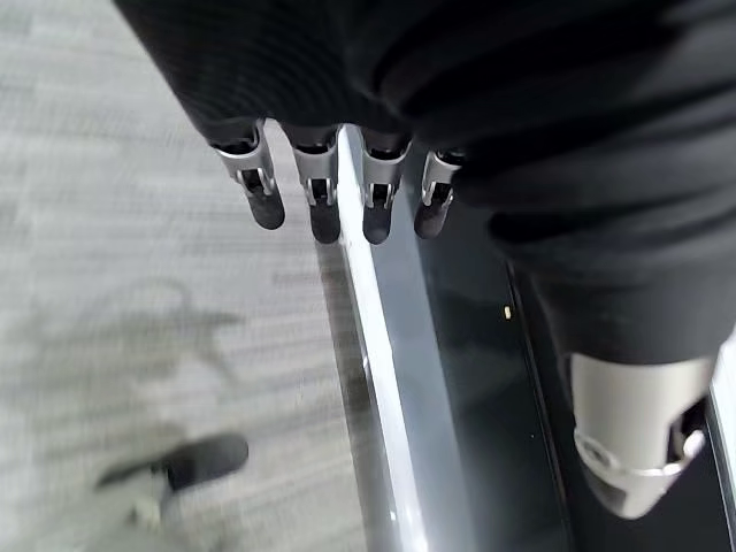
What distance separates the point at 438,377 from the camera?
About 51.1 cm.

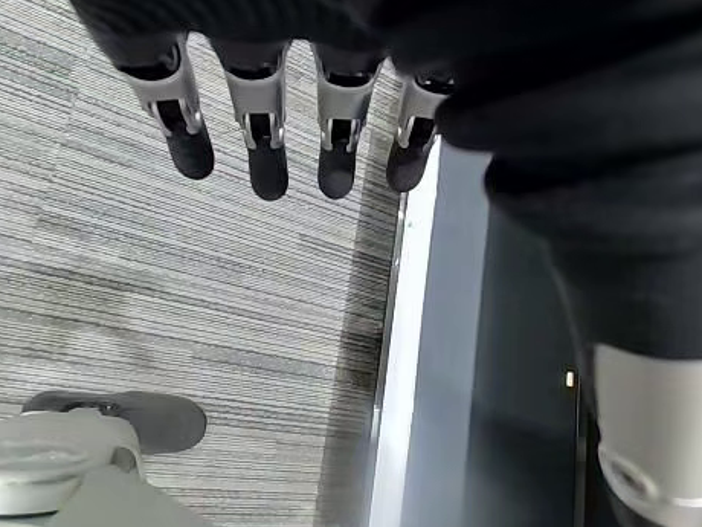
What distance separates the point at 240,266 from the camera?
About 57.6 cm.

